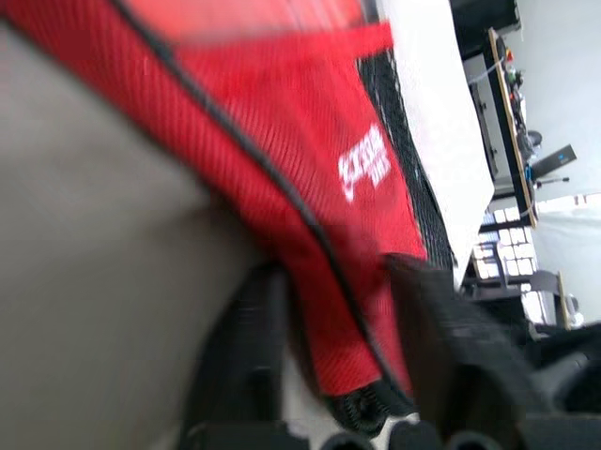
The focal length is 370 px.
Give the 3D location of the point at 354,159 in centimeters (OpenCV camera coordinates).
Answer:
(1.8, -2.2, 12.3)

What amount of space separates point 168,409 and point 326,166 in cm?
7.2

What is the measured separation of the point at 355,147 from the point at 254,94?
0.05 metres

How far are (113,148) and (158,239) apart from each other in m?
0.02

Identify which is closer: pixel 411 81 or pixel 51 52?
pixel 51 52

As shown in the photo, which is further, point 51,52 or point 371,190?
point 371,190

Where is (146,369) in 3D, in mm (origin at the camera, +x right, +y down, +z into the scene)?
(-31, 30, 75)

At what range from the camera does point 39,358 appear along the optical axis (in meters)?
0.06

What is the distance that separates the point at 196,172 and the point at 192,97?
1.7 cm

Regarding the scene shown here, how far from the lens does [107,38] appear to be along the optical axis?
0.07 meters

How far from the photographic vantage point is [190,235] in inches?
3.31

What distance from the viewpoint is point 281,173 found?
0.09m

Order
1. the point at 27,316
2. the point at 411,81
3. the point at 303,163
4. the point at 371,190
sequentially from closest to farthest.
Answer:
the point at 27,316
the point at 303,163
the point at 371,190
the point at 411,81

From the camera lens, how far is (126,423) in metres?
0.07

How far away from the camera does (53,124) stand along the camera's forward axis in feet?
0.22

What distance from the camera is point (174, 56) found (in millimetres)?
77

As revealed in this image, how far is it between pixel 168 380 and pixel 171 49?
2.79 inches

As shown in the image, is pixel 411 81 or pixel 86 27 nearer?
pixel 86 27

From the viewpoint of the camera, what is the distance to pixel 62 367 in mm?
63

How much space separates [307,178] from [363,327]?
0.138 feet

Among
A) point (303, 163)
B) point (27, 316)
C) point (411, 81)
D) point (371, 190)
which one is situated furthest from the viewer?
point (411, 81)

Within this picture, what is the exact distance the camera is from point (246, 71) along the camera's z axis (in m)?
0.09

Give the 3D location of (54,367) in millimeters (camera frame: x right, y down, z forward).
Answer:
(-42, 24, 62)
